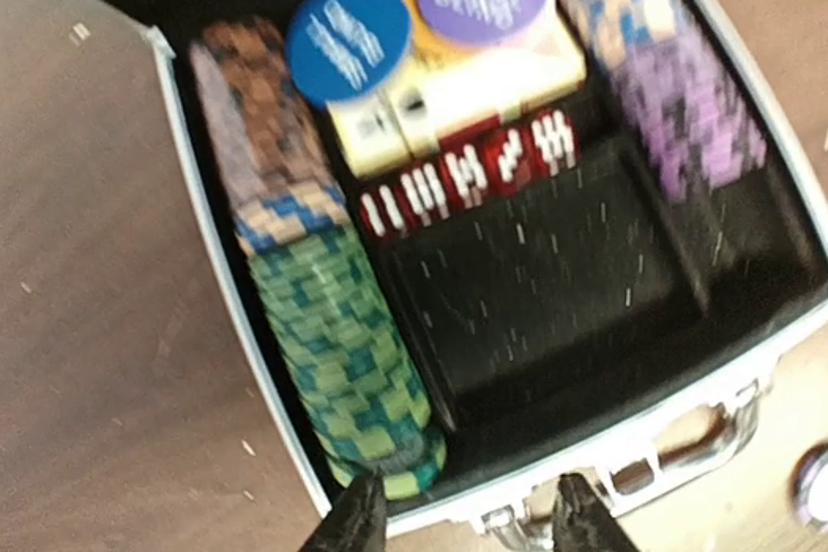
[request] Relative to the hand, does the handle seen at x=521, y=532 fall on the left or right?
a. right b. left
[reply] a.
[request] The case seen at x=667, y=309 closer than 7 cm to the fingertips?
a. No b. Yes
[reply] a.
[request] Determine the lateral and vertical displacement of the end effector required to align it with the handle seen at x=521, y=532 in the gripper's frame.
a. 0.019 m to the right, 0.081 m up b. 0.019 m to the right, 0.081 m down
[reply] b.
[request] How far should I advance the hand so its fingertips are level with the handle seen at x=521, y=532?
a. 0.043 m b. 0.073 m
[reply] a.
